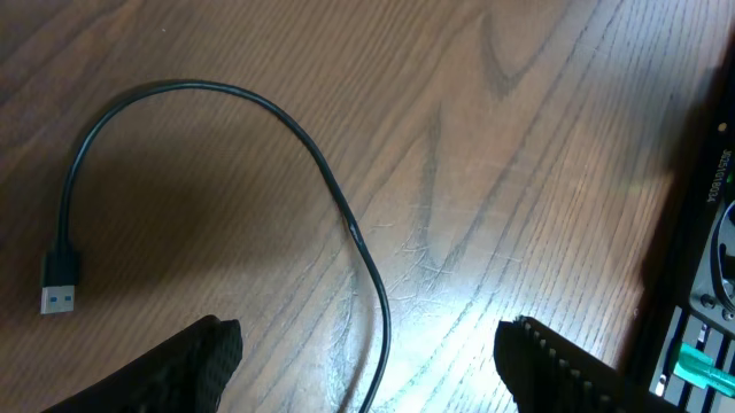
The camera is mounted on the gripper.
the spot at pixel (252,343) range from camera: 8.1in
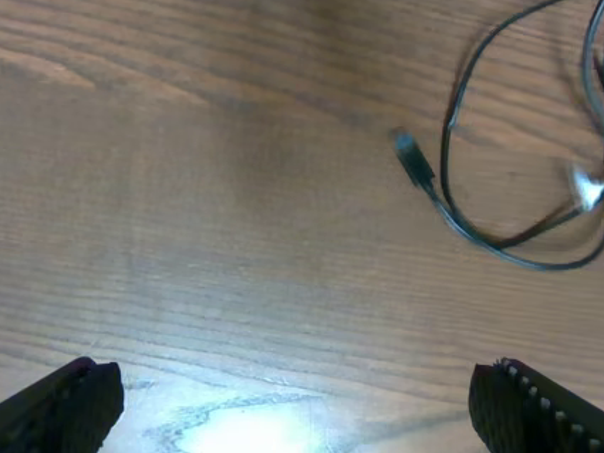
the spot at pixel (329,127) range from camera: 12.3in
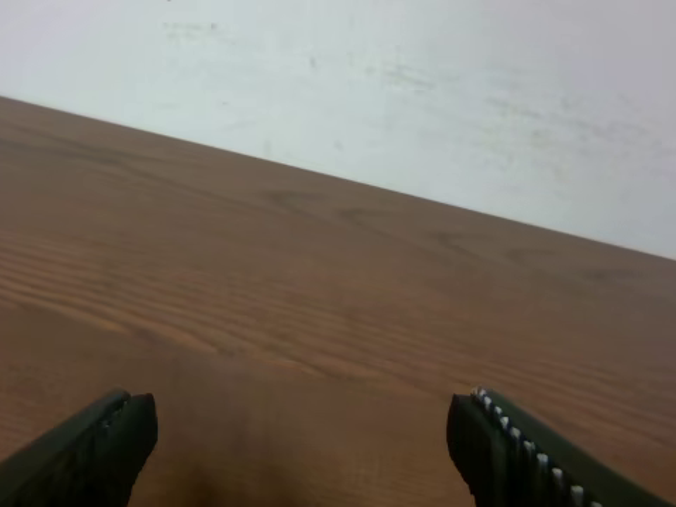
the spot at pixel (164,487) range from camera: 9.1in
